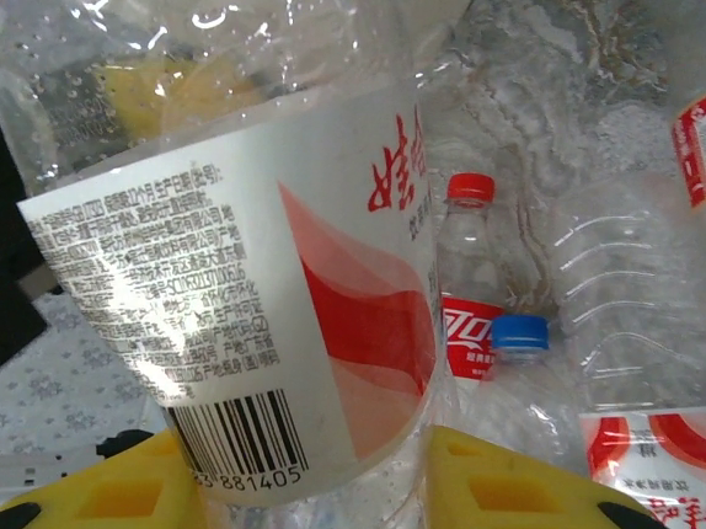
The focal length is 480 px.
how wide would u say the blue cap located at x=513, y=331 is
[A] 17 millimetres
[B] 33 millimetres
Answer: A
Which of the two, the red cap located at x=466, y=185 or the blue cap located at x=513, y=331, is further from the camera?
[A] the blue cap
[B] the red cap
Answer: B
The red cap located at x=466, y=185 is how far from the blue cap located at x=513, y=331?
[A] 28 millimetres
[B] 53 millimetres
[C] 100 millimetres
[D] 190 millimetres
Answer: C
